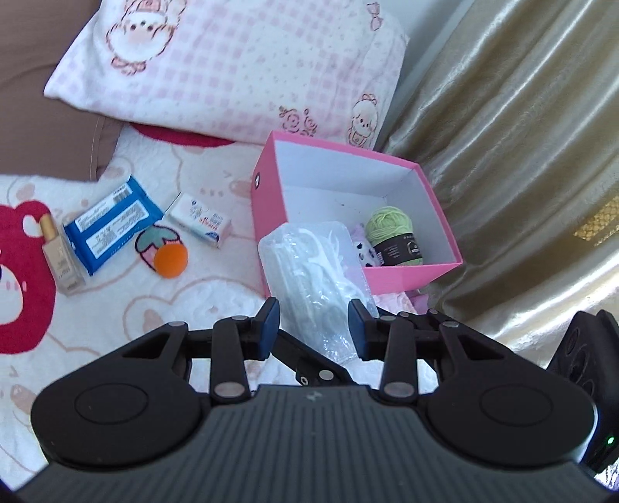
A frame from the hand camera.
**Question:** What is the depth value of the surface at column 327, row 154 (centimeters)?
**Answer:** 43.4 cm.

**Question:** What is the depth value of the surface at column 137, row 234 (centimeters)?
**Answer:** 33.3 cm.

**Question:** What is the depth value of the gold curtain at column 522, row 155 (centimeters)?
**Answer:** 54.1 cm.

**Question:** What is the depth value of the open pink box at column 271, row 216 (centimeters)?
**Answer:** 34.5 cm.

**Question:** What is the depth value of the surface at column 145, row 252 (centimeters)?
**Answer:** 32.7 cm.

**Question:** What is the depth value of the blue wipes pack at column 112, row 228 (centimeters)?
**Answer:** 30.1 cm.

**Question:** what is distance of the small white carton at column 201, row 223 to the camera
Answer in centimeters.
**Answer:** 36.3 cm.

